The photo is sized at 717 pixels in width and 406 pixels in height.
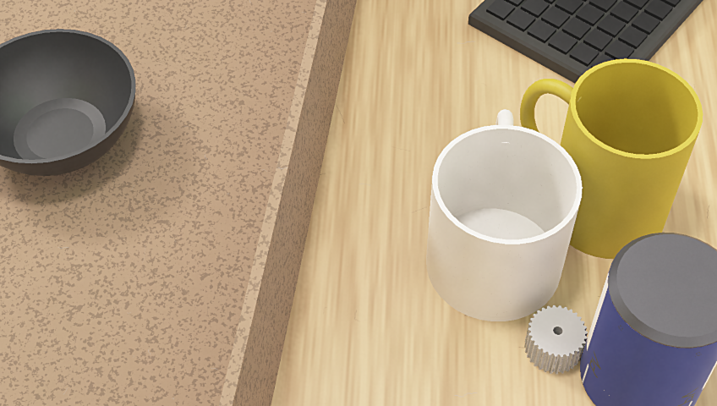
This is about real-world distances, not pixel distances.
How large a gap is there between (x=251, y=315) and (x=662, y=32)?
0.435m

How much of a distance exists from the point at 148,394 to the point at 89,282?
0.095m

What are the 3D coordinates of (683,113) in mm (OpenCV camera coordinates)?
(206, -56, 720)

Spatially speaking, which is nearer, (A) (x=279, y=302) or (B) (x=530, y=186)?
(A) (x=279, y=302)

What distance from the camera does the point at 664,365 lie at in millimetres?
621

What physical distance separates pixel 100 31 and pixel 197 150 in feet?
0.481

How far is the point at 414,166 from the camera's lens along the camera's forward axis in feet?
2.655

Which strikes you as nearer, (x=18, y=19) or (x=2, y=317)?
(x=2, y=317)

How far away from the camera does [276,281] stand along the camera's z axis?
66.6 cm

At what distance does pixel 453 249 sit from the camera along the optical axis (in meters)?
0.690

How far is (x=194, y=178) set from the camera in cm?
80.0

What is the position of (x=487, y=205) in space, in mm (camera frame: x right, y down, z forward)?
(88, 1, 779)

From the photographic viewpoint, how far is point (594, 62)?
84.8 centimetres

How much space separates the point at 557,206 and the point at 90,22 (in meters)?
0.400

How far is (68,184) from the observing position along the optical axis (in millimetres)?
797

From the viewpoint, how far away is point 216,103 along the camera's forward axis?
841 millimetres

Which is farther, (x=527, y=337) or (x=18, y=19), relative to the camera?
(x=18, y=19)
